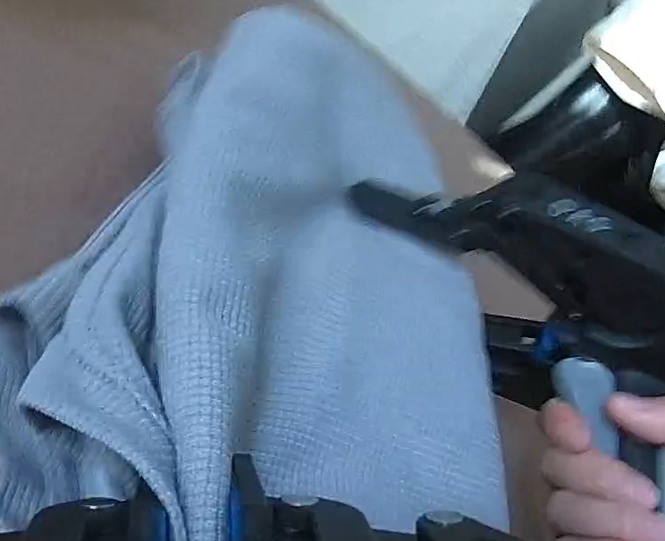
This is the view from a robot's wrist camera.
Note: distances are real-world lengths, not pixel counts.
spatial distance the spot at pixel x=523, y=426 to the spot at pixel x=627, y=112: 31.8 inches
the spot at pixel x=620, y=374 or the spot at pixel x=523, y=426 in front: the spot at pixel x=620, y=374
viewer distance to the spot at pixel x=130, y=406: 5.1 inches
